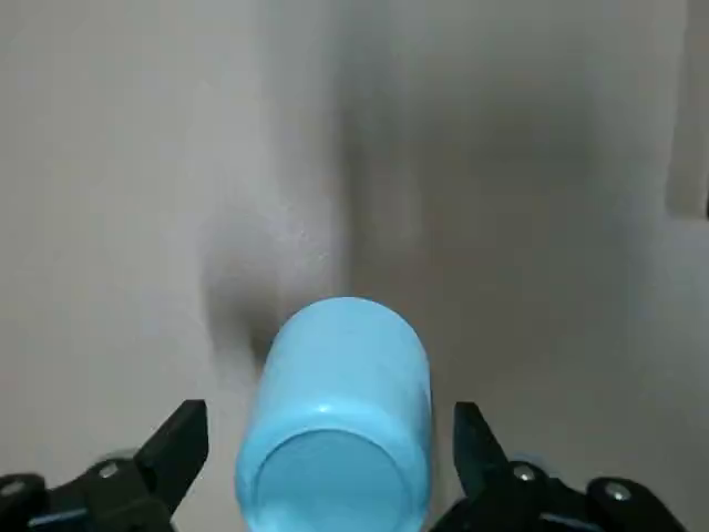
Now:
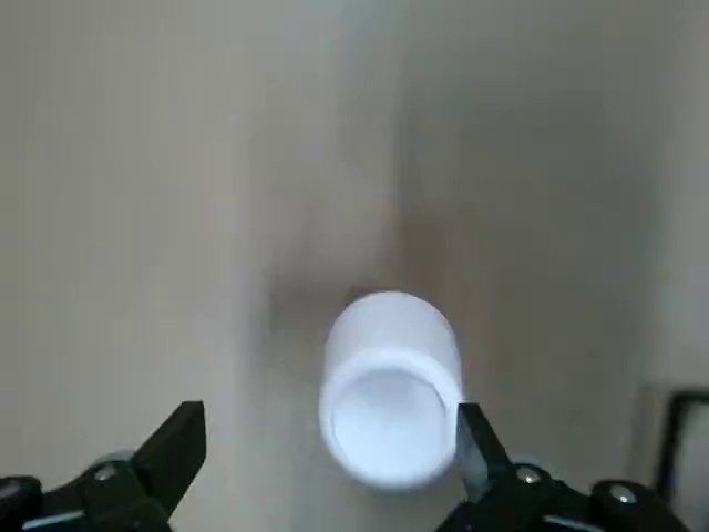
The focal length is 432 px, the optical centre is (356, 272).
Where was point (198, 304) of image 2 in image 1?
out of view
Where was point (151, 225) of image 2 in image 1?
out of view
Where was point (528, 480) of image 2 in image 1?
on the gripper
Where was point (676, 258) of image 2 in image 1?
out of view
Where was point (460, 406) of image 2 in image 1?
on the gripper
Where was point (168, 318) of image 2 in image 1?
out of view
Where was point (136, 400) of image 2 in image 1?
out of view
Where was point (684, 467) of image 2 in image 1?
out of view
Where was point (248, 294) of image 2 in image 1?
out of view
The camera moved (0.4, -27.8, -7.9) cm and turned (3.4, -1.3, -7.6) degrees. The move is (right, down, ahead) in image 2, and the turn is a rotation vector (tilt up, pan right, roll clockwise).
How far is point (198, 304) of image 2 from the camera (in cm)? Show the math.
In image 1: out of view, so can't triangulate
Estimated depth ≈ 25.3 cm
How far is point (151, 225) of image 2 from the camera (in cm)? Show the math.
In image 1: out of view, so can't triangulate
Estimated depth ≈ 25.1 cm
